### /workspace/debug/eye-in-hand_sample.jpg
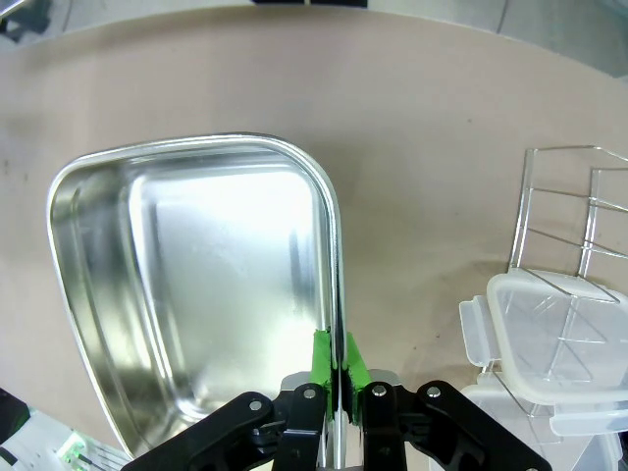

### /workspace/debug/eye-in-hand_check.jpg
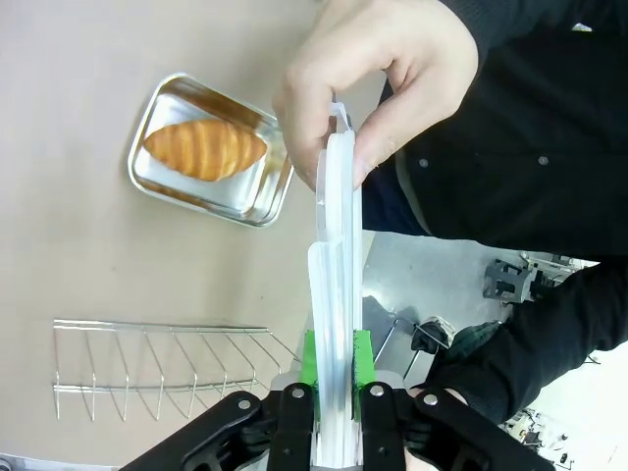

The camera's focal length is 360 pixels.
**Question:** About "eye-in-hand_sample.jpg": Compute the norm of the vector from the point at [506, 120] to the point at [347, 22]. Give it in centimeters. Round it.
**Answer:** roughly 17 cm

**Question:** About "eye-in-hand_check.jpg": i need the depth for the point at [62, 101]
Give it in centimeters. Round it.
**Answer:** roughly 28 cm

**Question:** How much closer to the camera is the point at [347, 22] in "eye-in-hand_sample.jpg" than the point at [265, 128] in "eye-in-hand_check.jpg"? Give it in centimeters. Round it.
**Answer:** 15 cm

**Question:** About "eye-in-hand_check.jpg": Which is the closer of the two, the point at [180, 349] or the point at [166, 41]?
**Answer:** the point at [166, 41]

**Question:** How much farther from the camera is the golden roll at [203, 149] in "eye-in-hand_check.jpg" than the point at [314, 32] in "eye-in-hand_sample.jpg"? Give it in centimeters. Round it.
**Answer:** 7 cm

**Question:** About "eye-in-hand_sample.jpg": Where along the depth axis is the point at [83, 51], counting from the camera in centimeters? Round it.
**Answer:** roughly 31 cm

